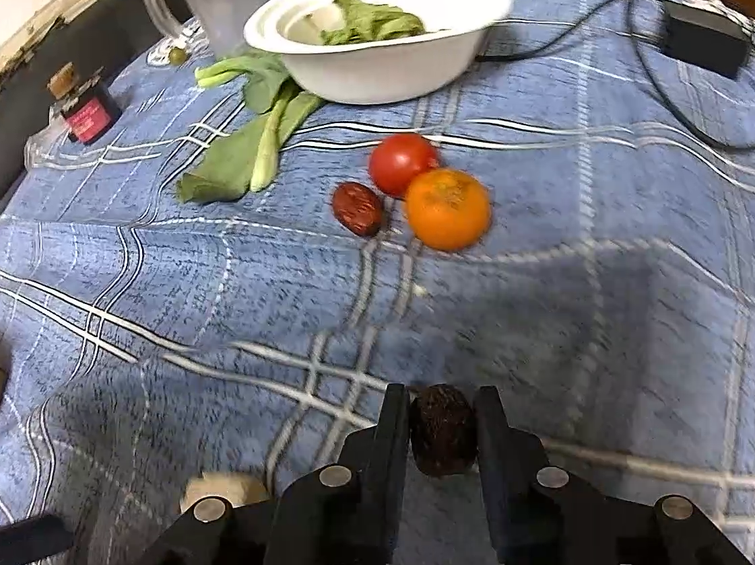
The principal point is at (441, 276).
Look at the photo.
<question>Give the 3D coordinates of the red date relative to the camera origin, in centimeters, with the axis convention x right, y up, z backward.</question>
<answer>(-3.2, 3.3, -16.5)</answer>
